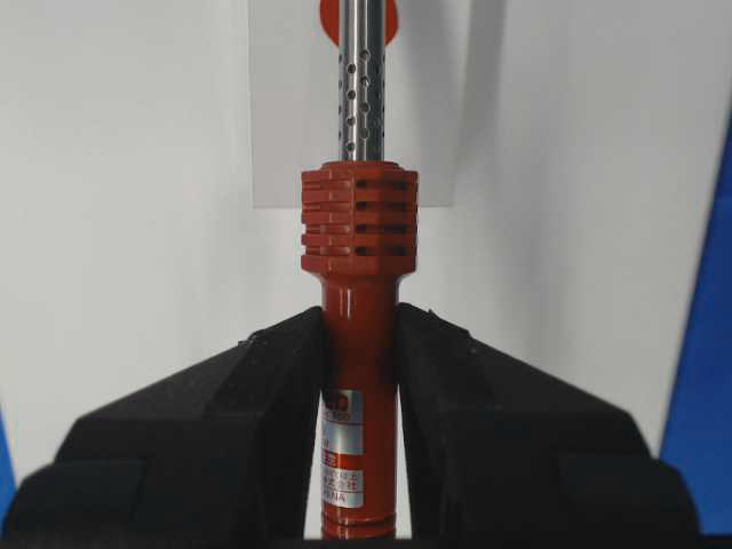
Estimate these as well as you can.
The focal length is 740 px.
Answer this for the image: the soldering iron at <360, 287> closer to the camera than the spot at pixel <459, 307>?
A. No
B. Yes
B

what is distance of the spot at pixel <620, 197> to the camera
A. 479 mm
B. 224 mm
B

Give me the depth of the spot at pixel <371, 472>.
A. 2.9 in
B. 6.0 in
B

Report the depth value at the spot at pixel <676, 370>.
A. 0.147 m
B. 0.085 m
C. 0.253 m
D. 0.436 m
C

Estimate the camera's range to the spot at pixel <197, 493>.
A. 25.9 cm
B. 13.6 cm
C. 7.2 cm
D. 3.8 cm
C

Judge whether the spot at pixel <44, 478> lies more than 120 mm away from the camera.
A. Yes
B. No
B

